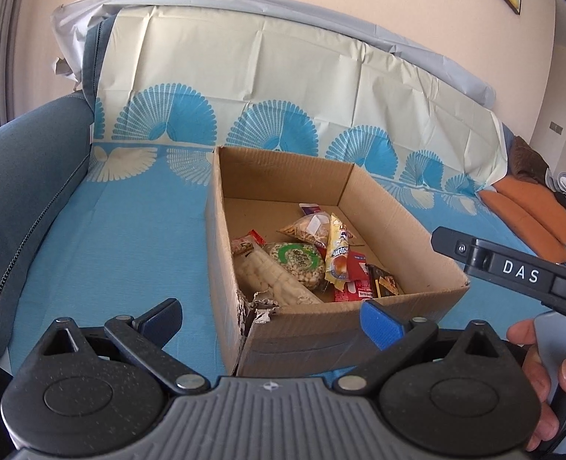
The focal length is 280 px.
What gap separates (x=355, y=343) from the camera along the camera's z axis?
254 mm

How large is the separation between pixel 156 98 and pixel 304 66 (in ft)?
1.347

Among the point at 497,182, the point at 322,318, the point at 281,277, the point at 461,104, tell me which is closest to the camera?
the point at 322,318

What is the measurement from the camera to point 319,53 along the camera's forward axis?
671mm

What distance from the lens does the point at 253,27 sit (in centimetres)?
59.1

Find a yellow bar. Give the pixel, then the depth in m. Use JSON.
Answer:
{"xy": [336, 252], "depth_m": 0.362}

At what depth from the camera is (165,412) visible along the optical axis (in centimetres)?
4.6

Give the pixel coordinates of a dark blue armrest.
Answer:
(26, 172)

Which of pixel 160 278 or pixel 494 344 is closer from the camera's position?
pixel 494 344

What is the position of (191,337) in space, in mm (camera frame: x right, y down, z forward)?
(-106, 125, 292)

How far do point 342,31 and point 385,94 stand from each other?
246mm

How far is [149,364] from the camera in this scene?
0.205 feet

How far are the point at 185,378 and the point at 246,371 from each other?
0.196 meters

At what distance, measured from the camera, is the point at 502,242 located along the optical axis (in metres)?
0.762

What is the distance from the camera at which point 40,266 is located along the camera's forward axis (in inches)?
11.41

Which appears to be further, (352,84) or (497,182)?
(497,182)

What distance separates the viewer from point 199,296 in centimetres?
34.6

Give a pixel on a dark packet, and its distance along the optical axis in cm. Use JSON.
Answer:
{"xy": [382, 286], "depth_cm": 35.9}

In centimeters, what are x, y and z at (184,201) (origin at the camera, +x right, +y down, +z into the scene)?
(-19.5, -5.7, 51.8)

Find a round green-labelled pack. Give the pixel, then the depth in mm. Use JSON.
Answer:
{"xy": [298, 259], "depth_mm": 371}

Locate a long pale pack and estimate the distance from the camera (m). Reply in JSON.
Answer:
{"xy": [270, 280], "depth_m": 0.306}

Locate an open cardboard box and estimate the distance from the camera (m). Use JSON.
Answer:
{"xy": [400, 216], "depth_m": 0.414}

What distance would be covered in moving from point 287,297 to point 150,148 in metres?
0.545
